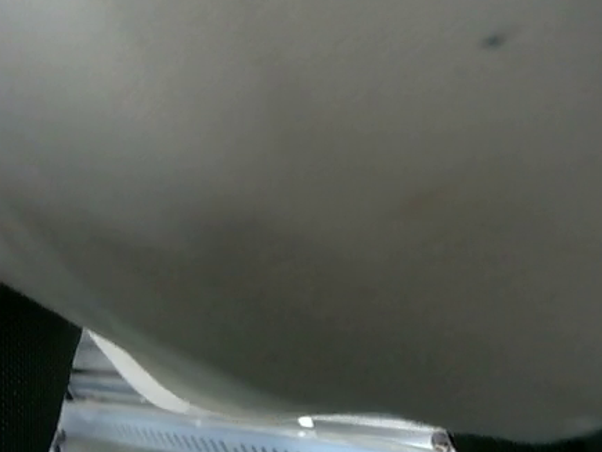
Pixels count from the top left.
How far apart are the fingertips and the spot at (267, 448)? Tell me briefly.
12.6 inches away.
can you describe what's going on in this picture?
a big, plain greyish surface fills most of the view, with a small dark spot near the top right. below its curved edge there's a pale bluish piece with a row of slots, plus some bright white parts. the bottom left corner is very dark.
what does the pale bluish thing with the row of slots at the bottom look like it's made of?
plastic, by the look of it
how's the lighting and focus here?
dim and rather blurry
